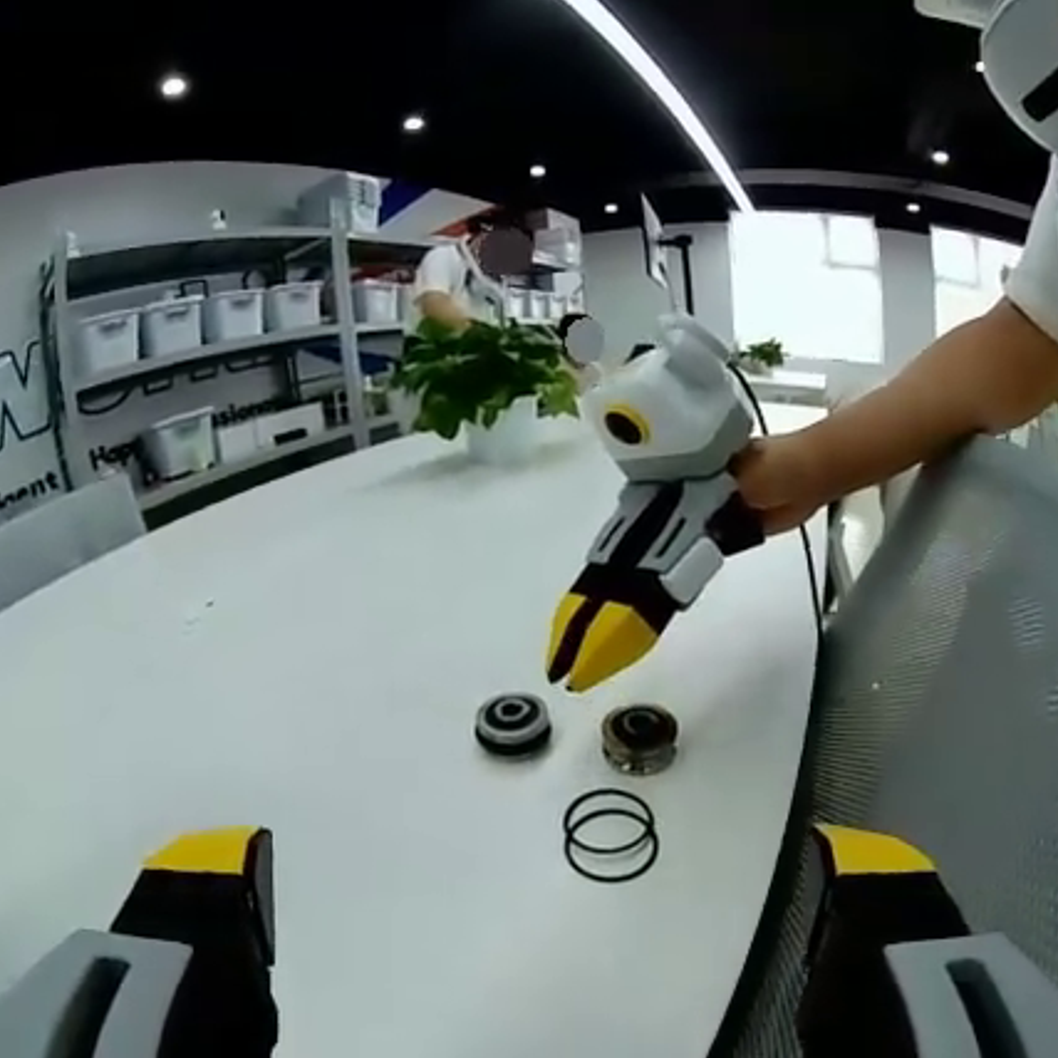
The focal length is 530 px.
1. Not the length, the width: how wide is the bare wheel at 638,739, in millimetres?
about 40 millimetres
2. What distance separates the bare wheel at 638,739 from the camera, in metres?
about 0.269 metres
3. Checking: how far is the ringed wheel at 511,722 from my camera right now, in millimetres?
about 289 millimetres
